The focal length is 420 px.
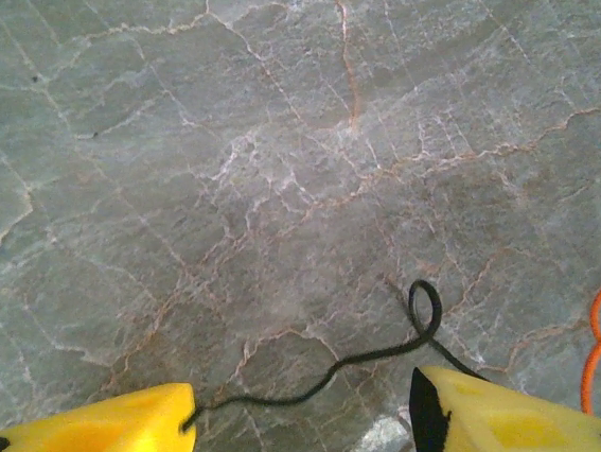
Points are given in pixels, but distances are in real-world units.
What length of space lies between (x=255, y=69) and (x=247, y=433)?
8.7cm

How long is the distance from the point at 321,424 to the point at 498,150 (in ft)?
0.29

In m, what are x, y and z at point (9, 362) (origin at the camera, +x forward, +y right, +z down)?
(0.085, -0.061, 0.029)

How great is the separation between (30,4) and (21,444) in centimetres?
8.6

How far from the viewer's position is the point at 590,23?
12.6cm

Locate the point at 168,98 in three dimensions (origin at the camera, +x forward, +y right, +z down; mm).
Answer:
(95, -30, -29)

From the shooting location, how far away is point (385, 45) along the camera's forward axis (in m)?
0.11

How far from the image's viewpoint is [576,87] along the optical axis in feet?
0.41

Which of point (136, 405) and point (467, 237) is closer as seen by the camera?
point (136, 405)

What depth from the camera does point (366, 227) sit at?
106 mm

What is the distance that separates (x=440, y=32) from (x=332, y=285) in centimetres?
7.4

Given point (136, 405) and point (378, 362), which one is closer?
point (136, 405)

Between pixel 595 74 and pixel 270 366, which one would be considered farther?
pixel 595 74

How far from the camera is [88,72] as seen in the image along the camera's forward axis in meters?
0.09

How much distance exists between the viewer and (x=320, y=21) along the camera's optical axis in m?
0.10

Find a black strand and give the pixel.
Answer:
[330,376]

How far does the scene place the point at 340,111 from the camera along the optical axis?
0.10 m

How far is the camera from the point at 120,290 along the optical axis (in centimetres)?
9.1
